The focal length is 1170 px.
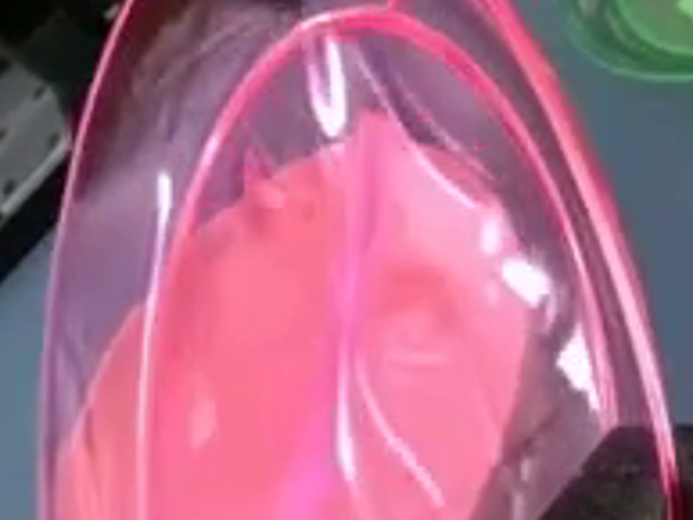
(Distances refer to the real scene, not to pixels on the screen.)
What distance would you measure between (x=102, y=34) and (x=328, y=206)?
1.394 feet

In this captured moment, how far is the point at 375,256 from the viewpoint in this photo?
16.7 cm

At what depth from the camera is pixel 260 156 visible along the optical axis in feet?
0.61

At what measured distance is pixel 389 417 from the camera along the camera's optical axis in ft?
0.53

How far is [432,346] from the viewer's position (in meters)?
0.16

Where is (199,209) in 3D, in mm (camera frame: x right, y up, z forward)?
(-23, 8, 195)

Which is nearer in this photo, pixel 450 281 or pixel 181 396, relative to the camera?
pixel 450 281

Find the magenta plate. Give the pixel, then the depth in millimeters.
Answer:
(324, 353), 172 millimeters

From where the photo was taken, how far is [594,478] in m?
0.09

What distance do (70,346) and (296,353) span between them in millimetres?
60

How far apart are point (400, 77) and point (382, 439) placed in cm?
5.0

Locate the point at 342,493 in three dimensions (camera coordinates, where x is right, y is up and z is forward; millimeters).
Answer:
(0, -33, 165)

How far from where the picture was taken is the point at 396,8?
0.16 m

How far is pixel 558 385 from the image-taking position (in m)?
0.14

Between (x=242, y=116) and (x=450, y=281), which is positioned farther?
(x=242, y=116)

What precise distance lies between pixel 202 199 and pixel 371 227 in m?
0.04

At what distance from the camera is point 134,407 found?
0.20 metres
